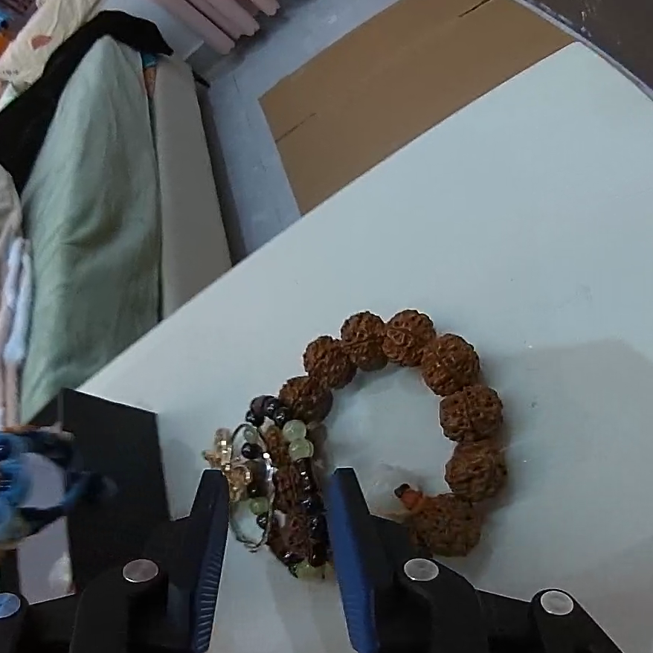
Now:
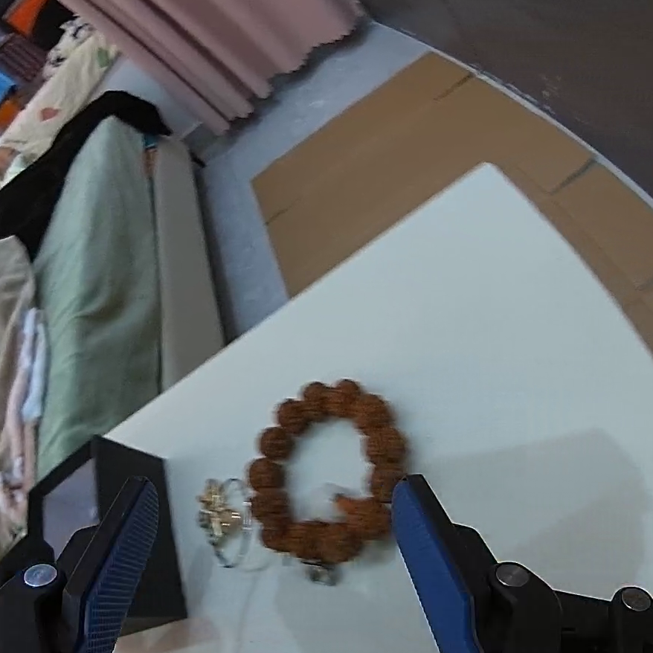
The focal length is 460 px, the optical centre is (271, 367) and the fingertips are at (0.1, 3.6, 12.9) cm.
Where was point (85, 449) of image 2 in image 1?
[55, 401]
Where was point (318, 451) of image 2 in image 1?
[371, 411]
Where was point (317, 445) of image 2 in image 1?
[368, 402]
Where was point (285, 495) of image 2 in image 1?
[319, 473]
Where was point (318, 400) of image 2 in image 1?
[366, 340]
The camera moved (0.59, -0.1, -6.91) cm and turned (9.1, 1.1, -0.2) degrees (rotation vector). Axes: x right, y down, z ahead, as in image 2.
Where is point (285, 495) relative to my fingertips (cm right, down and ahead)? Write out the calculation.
Same point in image 1: (319, 473)
Lens distortion: small
Corrected for the turn = (319, 473) rotated by (-9.1, -1.1, 0.2) degrees = (312, 553)
Disparity in y = 553 - 495 = 58 px
Pixels from centre = 553 - 367 = 186 px
Depth = (focal length * move down - pixels from centre * move ahead) / disparity = (460 * (-0.1) - 186 * (-6.91)) / 58 = (-46 - (-1285.26)) / 58 = 1239.26 / 58 = 21.4 cm
Right of the camera ≈ 0.7 cm
Down from the camera ≈ 6.1 cm
Offset = (right, down, depth) - fingertips = (0.7, 6.1, 21.4) - (0.1, 3.6, 12.9) = (0.6, 2.5, 8.5) cm
Between the fingers? no
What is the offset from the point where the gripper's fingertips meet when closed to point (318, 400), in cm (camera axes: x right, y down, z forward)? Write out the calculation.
Same point in image 1: (366, 340)
Lens distortion: small
Corrected for the turn = (366, 340) rotated by (-9.1, -1.1, 0.2) degrees = (357, 414)
Disparity in x = 357 - 318 = 39 px
Pixels from centre = 357 - 271 = 86 px
Depth = (focal length * move right - pixels from centre * move ahead) / disparity = (460 * 0.59 - 86 * (-6.91)) / 39 = (271.4 - (-594.26)) / 39 = 865.66 / 39 = 22.2 cm
Right of the camera = (x - centre x) * depth / focal length = (318 - 271) * 22.2 / 460 = 2.3 cm
Down from the camera = (y - centre y) * depth / focal length = (400 - 367) * 22.2 / 460 = 1.6 cm
Offset = (right, down, depth) - fingertips = (2.3, 1.6, 22.2) - (0.1, 3.6, 12.9) = (2.2, -2.0, 9.3) cm
Between the fingers? no
